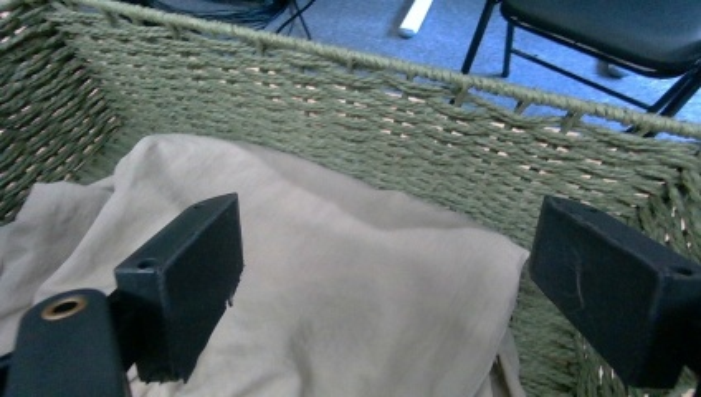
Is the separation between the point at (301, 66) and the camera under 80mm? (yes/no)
No.

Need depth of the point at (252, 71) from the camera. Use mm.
204mm.

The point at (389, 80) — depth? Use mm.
175mm.

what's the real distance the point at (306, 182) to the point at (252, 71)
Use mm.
75mm.

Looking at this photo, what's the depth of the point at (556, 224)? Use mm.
83mm.

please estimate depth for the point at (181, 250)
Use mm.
67mm.

